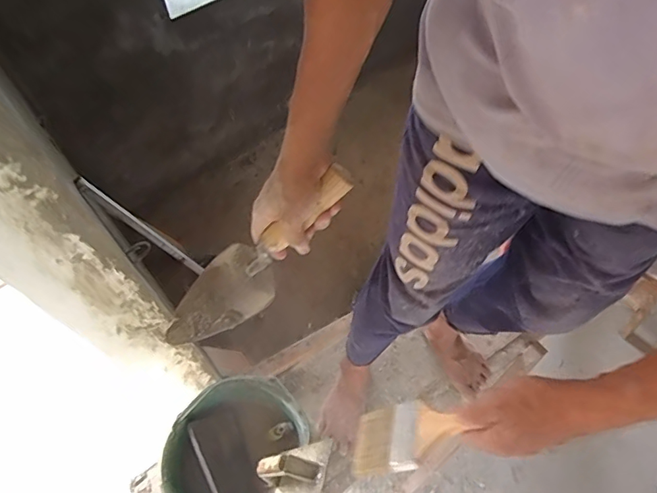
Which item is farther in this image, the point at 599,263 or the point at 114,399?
the point at 114,399

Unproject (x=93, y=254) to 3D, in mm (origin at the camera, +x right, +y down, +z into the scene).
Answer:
(-352, 11, 733)

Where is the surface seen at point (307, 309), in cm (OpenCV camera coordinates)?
(-9.4, 28.0, 218.1)

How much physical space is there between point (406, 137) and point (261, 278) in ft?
0.792

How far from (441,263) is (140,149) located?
68.72 inches

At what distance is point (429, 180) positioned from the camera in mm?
555

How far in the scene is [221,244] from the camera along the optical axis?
8.485 feet

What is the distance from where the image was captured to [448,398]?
109.7 cm

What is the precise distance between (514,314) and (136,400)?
75.80 inches

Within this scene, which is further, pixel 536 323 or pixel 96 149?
pixel 96 149

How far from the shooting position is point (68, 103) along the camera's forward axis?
160.2 cm

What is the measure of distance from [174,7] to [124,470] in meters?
1.898

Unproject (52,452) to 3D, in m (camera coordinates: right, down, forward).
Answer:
(-1.131, 0.843, 2.006)

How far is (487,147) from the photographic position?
43.1 cm

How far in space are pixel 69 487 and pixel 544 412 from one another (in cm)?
215.0

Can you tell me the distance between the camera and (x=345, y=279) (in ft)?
7.452

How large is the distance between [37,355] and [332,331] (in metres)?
1.429

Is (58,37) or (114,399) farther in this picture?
(114,399)

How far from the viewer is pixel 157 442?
7.192ft

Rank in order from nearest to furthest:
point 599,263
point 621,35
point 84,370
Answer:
point 621,35 < point 599,263 < point 84,370

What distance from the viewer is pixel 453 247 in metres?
0.604

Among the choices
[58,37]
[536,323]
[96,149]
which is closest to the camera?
[536,323]

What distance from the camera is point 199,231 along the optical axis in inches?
96.59
